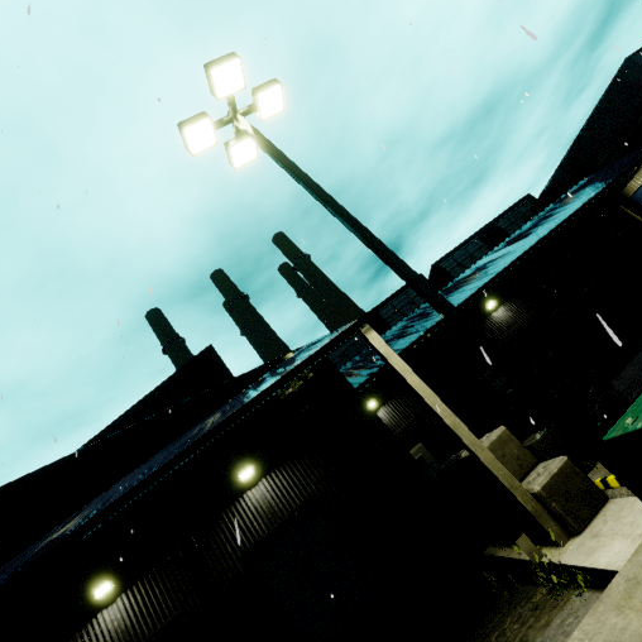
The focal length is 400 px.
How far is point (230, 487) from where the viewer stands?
13.8m

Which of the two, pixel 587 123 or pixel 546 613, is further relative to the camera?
pixel 587 123

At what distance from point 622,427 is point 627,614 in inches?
80.1

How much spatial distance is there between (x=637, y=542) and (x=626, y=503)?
1.36 m

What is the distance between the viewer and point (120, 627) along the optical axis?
40.2 feet

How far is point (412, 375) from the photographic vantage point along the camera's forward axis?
9.14 meters

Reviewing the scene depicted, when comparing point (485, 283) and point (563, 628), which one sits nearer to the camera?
point (563, 628)

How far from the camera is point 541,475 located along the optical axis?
8.16 meters

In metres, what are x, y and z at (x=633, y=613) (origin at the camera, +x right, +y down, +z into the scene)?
(3.28, 3.02, 4.57)

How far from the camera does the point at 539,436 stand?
385 inches

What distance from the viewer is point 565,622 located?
6.72m

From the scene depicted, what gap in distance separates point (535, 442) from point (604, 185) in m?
16.7

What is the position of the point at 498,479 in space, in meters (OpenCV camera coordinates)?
(3.47, 3.03, 8.26)

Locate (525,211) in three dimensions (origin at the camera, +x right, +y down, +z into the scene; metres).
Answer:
(15.70, -8.59, 30.66)

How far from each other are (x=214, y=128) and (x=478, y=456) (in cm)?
861

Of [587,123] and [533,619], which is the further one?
[587,123]

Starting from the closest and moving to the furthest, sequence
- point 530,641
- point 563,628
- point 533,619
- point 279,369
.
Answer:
point 563,628
point 530,641
point 533,619
point 279,369

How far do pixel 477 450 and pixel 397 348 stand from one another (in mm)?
8508

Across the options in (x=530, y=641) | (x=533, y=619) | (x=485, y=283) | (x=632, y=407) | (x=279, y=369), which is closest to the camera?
(x=632, y=407)

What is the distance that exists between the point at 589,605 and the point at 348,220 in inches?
275

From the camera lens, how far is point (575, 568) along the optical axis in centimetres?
639

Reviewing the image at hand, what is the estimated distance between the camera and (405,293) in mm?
27563

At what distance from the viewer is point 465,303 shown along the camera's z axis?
16.6 metres
